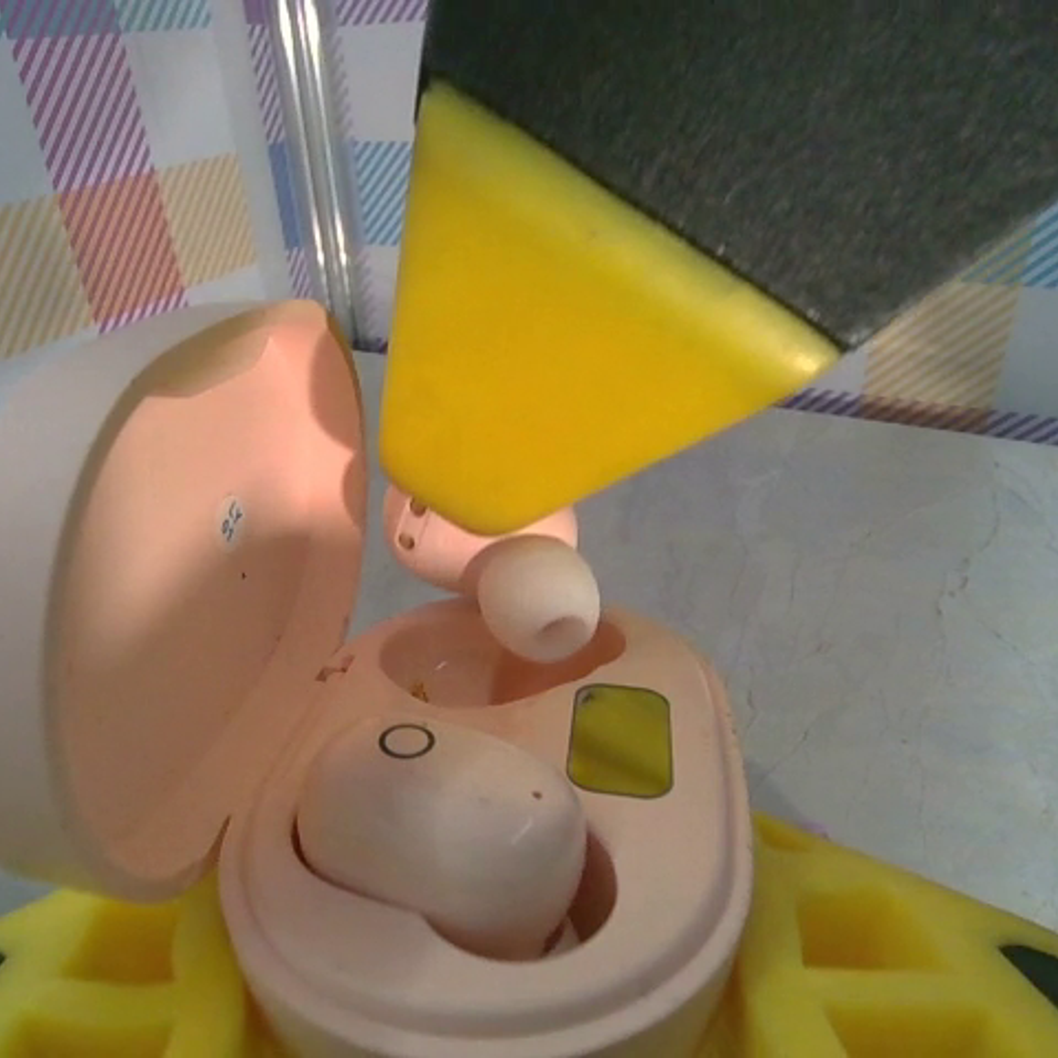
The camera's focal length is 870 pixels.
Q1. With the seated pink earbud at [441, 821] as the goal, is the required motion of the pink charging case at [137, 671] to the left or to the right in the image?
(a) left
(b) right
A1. (b)

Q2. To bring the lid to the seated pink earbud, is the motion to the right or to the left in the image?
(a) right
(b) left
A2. (a)

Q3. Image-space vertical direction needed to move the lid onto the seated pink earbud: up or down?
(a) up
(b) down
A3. (b)

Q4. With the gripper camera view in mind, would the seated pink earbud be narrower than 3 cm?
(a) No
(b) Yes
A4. (b)

